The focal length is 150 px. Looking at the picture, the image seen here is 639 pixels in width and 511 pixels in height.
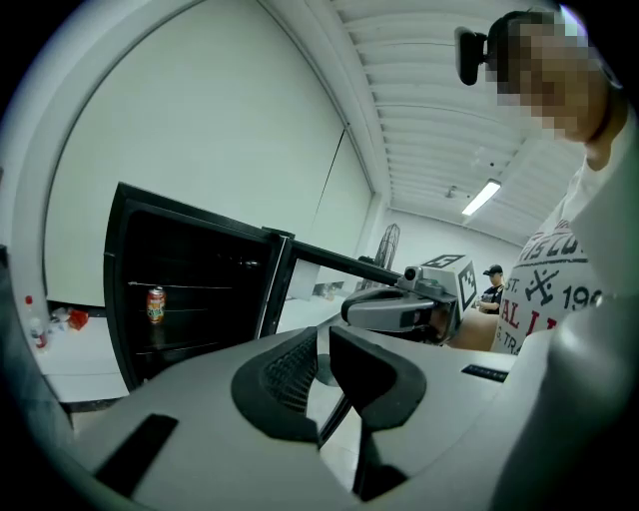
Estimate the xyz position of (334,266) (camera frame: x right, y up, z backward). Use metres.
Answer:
(0.036, -0.034, -0.377)

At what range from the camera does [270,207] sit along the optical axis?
916 mm

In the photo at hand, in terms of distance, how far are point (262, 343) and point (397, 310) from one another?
130 millimetres

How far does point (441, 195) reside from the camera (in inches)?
85.00

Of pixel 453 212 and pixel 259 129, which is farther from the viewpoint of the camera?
pixel 453 212

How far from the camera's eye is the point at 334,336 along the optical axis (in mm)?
94

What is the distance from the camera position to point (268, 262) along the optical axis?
38.3 cm

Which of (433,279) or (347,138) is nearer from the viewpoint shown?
(433,279)

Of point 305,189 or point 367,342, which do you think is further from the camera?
point 305,189

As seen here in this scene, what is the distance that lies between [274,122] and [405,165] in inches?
81.93

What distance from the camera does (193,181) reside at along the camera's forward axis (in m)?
0.496

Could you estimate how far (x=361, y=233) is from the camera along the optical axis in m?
2.631

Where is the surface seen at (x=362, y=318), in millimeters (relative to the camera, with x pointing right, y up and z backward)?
(44, -69, -148)

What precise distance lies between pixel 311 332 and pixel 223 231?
0.884 feet

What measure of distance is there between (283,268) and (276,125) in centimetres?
92.8

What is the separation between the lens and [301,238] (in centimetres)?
126.7

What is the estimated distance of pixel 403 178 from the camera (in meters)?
2.251
